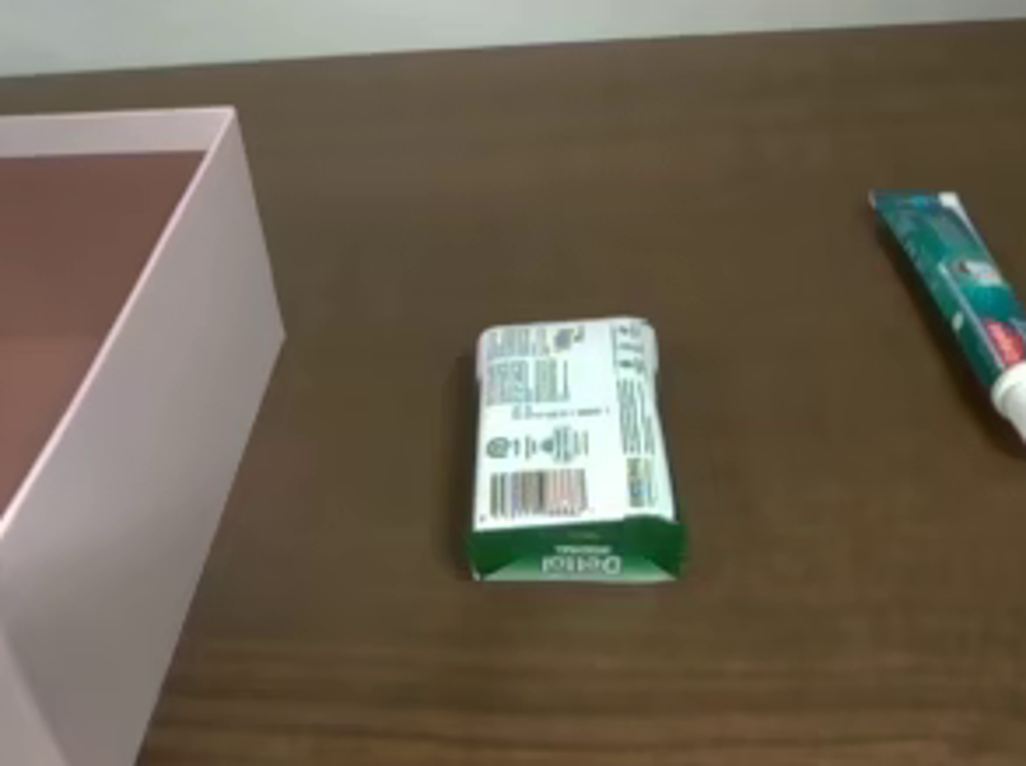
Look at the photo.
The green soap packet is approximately 0.05 meters in width.
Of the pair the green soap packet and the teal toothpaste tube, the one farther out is the teal toothpaste tube.
